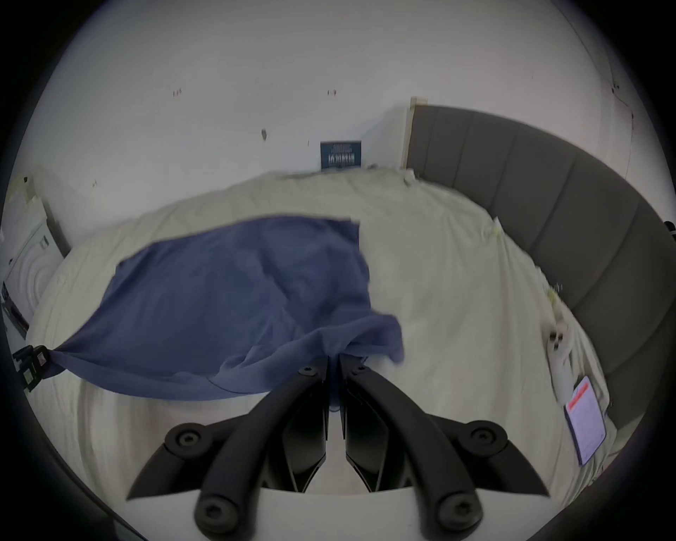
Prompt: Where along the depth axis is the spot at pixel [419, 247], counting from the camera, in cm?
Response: roughly 33.8 cm

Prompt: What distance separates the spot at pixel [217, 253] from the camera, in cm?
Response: roughly 31.0 cm

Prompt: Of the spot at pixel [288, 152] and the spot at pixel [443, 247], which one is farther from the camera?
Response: the spot at pixel [288, 152]

